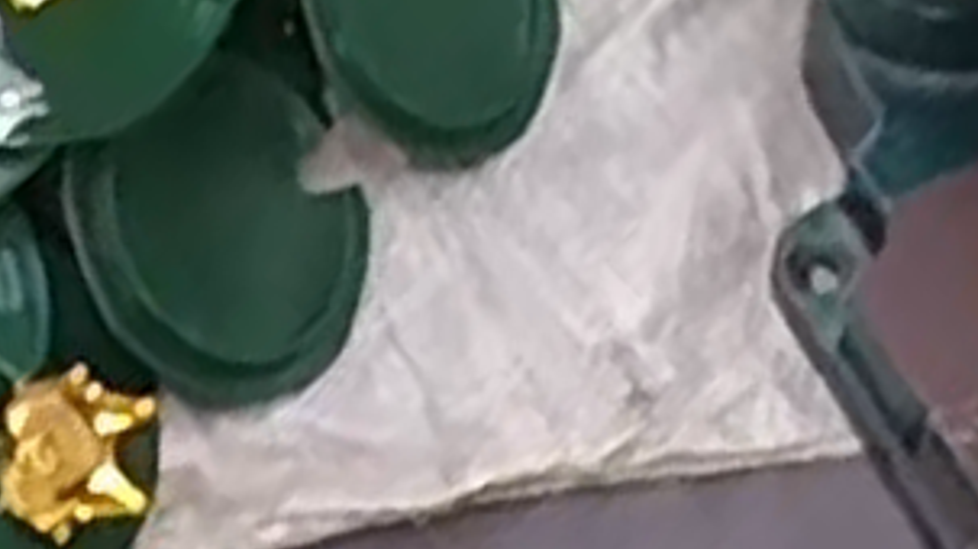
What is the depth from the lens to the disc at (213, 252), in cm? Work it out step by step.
Edge pixels: (145, 118), (317, 378)
True size across the line of sight ≈ 6.3 cm
Size in the image = √((317 − 145)² + (378 − 118)²) = 312 px
Focal length ≈ 2130 px
Depth = focal length × true size / size in the image = 2130 × 6.3 / 312 = 43.0 cm
